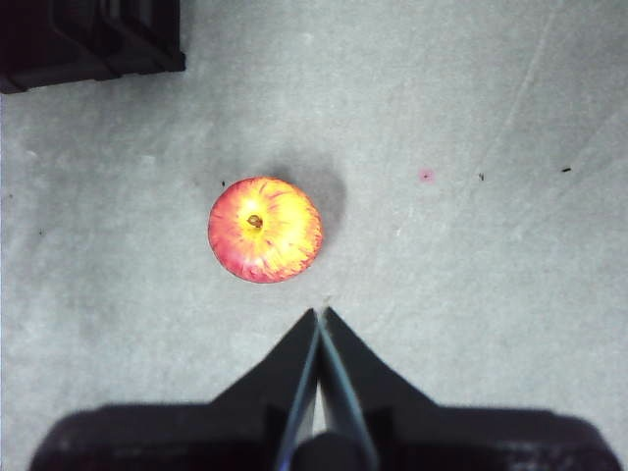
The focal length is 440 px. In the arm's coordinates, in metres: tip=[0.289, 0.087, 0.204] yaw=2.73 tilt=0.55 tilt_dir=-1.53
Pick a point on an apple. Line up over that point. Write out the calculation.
Apple: at (265, 228)
Spot straight below the gripper: (389, 302)
Offset right in the image ≈ -0.073 m
Offset up in the image ≈ 0.048 m
Image right, in the arm's axes = (cos(yaw), sin(yaw)) = (cos(2.73), sin(2.73)) = (-0.916, 0.400)
Image up, in the arm's axes = (-sin(yaw), cos(yaw)) = (-0.400, -0.916)
Move = offset right × image right + offset up × image up = -0.073 × (-0.916, 0.400) + 0.048 × (-0.400, -0.916) = (0.048, -0.073) m
New position = tip + move = (0.289, 0.087) + (0.048, -0.073) = (0.337, 0.014) m
Length of the move = √(0.048² + (-0.073)²) = 0.087 m
Lined up to begin with (within 0.02 m)? 0.087 ≥ 0.02, so no
